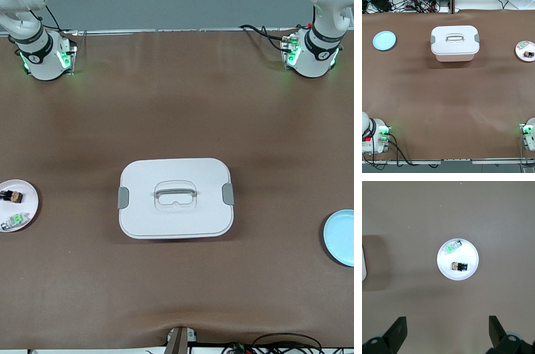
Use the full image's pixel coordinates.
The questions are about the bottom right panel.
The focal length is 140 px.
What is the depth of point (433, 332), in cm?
68.4
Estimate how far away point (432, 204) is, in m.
0.607
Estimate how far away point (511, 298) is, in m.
0.657
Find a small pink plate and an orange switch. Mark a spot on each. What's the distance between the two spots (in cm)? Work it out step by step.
Small pink plate: pixel (472, 253), depth ~ 63.0 cm
Orange switch: pixel (459, 266), depth ~ 62.3 cm
Gap across the image ~ 8.1 cm
Depth gap = 63.0 - 62.3 = 0.7 cm
Distance = sqrt(gap across the image**2 + depth gap**2) = sqrt(8.1**2 + 0.7**2) = 8.1 cm
